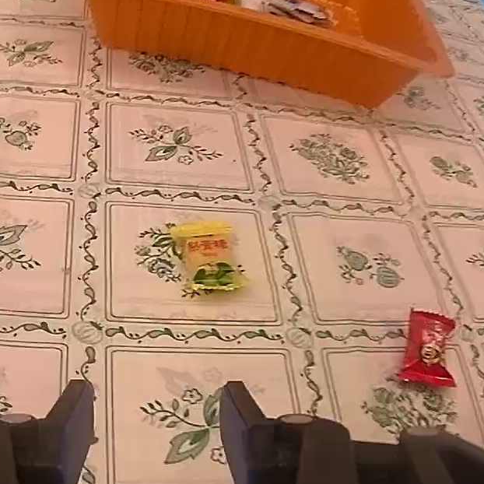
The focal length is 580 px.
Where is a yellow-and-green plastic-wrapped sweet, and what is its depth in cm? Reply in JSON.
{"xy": [206, 243], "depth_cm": 28.5}
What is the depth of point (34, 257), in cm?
27.8
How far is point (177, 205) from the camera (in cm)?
31.5
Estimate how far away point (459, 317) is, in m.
0.294
